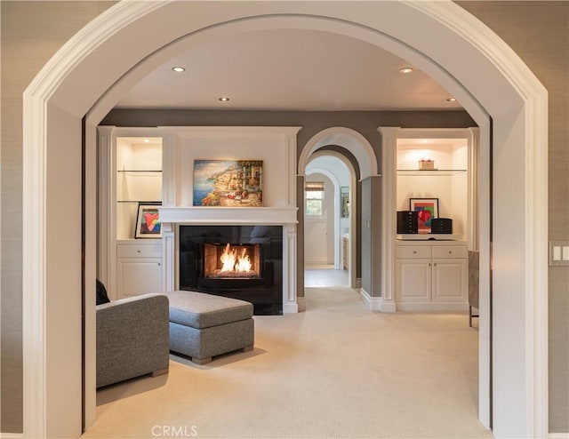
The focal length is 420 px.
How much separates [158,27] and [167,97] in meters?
2.99

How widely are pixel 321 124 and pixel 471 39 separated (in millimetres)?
3511

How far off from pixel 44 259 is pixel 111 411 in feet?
3.87

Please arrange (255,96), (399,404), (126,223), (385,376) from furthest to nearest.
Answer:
1. (126,223)
2. (255,96)
3. (385,376)
4. (399,404)

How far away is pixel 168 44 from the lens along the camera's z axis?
2.23m

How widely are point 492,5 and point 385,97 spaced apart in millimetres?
2844

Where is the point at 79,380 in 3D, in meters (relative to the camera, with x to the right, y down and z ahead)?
(-1.12, 0.88, 2.30)

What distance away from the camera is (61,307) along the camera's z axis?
212 cm

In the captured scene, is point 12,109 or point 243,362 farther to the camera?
point 243,362

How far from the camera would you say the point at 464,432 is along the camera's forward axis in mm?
2393

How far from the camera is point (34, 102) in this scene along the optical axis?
1971 mm

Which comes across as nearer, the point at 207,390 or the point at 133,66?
the point at 133,66

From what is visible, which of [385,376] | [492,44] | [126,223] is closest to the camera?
[492,44]

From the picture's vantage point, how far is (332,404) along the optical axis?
2.73 metres

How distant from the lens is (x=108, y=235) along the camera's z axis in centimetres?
536

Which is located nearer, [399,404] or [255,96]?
[399,404]

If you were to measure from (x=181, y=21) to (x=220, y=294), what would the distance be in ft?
12.7

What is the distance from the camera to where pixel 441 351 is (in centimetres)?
381

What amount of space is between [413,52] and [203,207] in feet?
11.6

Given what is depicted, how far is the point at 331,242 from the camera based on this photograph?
10703 millimetres

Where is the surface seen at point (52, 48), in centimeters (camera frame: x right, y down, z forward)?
(-110, -81, 200)

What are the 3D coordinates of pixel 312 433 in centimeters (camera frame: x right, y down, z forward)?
(16, 120, 238)

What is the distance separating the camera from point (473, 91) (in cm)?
228
